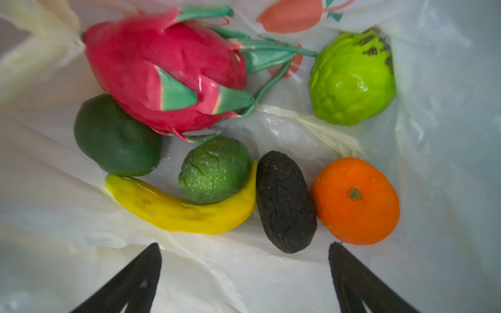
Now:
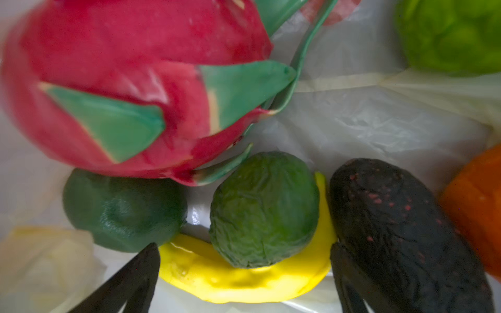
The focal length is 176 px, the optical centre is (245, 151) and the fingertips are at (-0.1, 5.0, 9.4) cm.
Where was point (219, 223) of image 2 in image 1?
[189, 168]
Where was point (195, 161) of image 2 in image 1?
[191, 126]
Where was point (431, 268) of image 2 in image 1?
[291, 202]
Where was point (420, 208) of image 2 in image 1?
[293, 175]
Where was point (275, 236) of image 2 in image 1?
[221, 177]
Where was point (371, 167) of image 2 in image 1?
[278, 154]
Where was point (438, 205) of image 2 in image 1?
[302, 177]
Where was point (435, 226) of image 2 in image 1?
[297, 184]
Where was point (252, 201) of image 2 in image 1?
[213, 156]
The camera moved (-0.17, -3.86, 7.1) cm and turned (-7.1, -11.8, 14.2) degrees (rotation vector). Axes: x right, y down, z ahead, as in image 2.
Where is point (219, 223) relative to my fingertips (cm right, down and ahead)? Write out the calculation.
Match in image 1: (189, 168)
Lens distortion: small
With the camera's turn undone = (189, 168) rotated by (7.1, 11.8, -14.2) degrees = (230, 154)
Disparity in y = 154 - 223 = -69 px
Pixels from centre = 154 - 151 = 3 px
Depth = (focal length * move down - pixels from centre * move ahead) / disparity = (176 * (-3.86) - 3 * 7.1) / (-69) = (-679.36 - 21.3) / (-69) = -700.66 / (-69) = 10.2 cm
Right of the camera ~ -1.5 cm
Down from the camera ~ 3.9 cm
From the fingertips = (right, down, depth) - fingertips = (-1.5, 3.9, 10.2) - (-0.1, 5.0, 9.4) = (-1.4, -1.1, 0.8) cm
Between the fingers? maybe
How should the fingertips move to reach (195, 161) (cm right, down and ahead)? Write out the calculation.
Match in image 1: (191, 126)
Lens distortion: small, but non-square pixels can throw off triangulation
Depth by eye ~ 8.6 cm
Right of the camera = (x - centre x) * depth / focal length = (195 - 245) * 8.6 / 176 = -2.4 cm
Down from the camera = (y - centre y) * depth / focal length = (161 - 151) * 8.6 / 176 = 0.5 cm
From the fingertips = (right, down, depth) - fingertips = (-2.4, 0.5, 8.6) - (-0.1, 5.0, 9.4) = (-2.3, -4.5, -0.8) cm
Between the fingers? no
